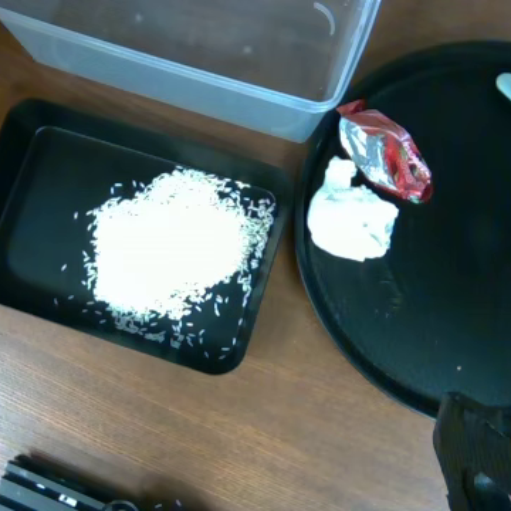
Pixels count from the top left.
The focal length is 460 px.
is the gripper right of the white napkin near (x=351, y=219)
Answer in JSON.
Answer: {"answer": false}
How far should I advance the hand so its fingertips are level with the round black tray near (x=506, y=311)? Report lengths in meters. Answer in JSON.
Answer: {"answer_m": 0.280}
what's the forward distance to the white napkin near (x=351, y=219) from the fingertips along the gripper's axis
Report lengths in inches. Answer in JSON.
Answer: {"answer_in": 12.0}
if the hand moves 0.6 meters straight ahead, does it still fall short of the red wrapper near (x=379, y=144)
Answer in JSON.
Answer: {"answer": false}
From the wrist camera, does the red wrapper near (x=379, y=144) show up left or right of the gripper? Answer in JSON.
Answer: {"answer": "right"}
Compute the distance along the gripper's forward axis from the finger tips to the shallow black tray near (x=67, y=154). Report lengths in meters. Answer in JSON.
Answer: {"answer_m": 0.376}
